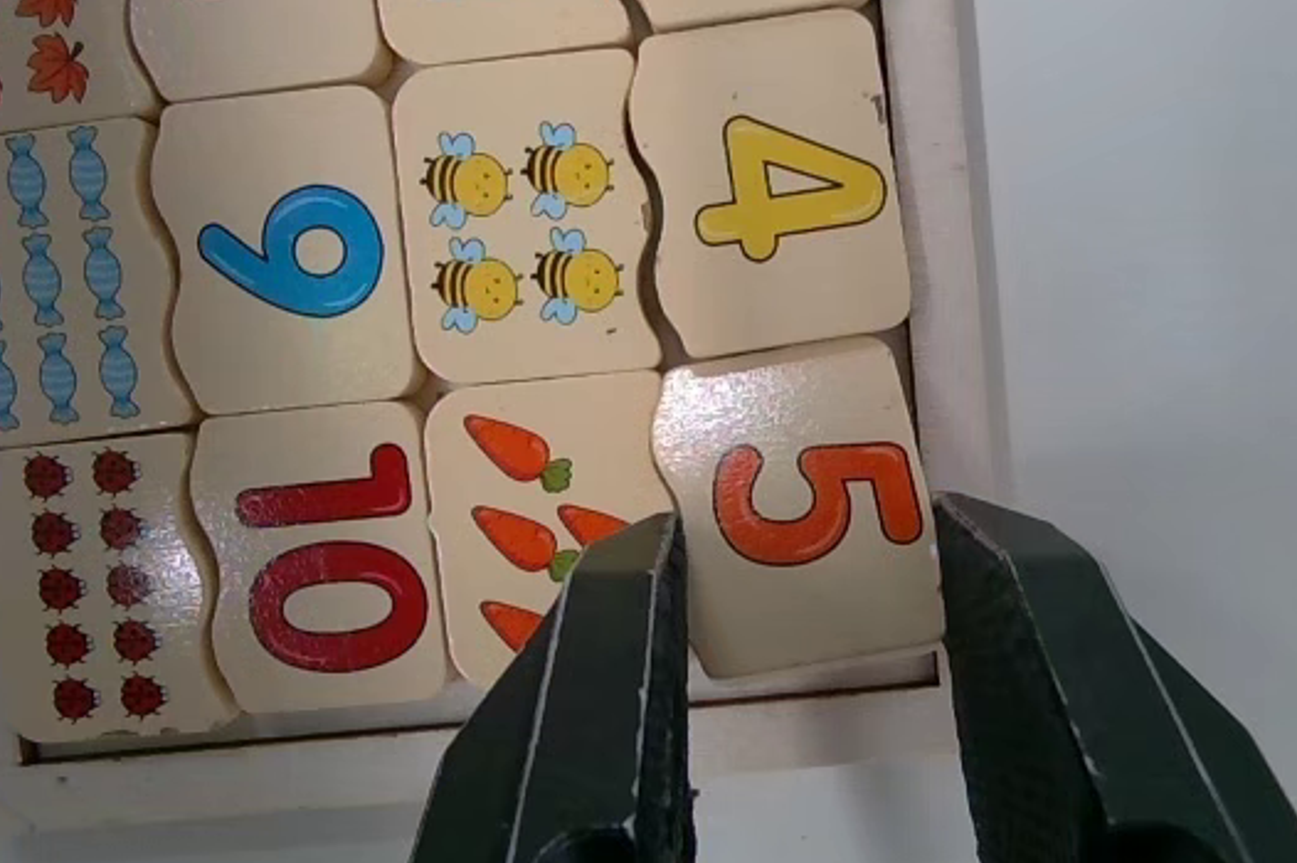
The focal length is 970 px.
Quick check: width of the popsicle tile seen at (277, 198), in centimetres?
Roughly 2.6 centimetres.
